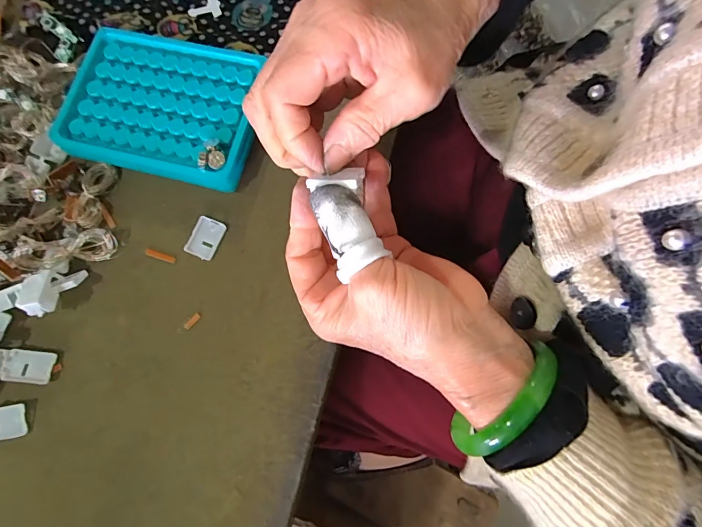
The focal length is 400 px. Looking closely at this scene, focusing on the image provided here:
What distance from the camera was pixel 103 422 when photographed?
0.249m

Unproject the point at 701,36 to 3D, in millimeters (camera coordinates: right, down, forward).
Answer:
(120, -78, 137)

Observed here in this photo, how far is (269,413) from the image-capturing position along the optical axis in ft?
0.808

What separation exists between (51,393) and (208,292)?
4.60 inches

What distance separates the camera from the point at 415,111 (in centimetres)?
18.7

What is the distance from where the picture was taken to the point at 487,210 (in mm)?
314

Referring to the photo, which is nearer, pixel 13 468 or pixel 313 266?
pixel 313 266

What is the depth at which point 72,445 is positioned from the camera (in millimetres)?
248

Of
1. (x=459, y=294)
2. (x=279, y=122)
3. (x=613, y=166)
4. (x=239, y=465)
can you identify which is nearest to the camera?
(x=613, y=166)

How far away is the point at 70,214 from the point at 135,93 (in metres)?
0.095

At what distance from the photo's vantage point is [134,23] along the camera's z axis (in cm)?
31.1

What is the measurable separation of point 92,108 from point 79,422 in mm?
211

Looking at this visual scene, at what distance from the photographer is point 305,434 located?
0.799 feet

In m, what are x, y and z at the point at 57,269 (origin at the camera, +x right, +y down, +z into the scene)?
(-0.193, 0.004, 0.263)

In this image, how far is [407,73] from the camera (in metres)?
0.177

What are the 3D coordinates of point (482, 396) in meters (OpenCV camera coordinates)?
(0.065, 0.065, 0.197)

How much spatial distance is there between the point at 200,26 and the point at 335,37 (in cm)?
20.1

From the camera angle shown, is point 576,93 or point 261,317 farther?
point 261,317

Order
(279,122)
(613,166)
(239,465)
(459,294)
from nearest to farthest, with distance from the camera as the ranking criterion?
1. (613,166)
2. (279,122)
3. (459,294)
4. (239,465)

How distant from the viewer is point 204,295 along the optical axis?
0.267m

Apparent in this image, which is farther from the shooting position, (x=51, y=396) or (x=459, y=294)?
(x=51, y=396)

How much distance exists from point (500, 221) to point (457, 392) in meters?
0.144
